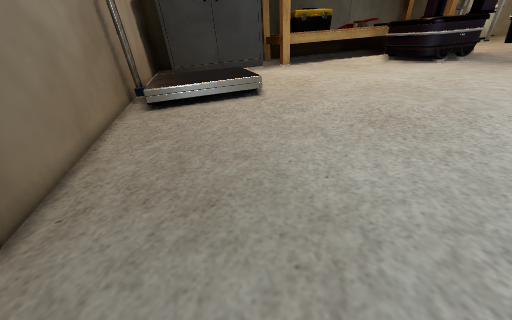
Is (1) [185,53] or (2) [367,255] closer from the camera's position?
(2) [367,255]

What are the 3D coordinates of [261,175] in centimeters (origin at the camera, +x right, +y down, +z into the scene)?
(1.1, 3.0, 40.8)

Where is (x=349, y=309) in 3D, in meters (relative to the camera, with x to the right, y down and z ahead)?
(0.091, 0.145, 0.202)

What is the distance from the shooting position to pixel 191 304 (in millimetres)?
216

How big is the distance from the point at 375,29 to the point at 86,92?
243.7cm

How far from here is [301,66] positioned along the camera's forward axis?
1726 mm

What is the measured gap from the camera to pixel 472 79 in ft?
3.133

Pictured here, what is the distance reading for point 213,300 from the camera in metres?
0.218

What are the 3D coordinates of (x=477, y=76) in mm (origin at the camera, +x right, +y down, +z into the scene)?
(1061, -400, 999)

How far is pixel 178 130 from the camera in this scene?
2.132 feet

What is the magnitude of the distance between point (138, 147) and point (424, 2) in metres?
3.811

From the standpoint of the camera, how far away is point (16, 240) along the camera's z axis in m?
0.307

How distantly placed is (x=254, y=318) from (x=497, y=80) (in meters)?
1.365

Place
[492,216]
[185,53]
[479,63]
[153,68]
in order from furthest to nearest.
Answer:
[153,68]
[185,53]
[479,63]
[492,216]

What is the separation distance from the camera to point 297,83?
1144 millimetres

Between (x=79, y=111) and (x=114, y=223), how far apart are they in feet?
1.386

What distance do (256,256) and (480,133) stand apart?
61.3 cm

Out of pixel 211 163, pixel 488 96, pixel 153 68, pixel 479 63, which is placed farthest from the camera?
pixel 153 68

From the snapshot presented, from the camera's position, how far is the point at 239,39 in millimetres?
1773

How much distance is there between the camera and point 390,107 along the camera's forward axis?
2.298 ft

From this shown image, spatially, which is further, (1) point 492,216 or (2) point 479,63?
(2) point 479,63

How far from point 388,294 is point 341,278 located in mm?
45

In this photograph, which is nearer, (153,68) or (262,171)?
(262,171)
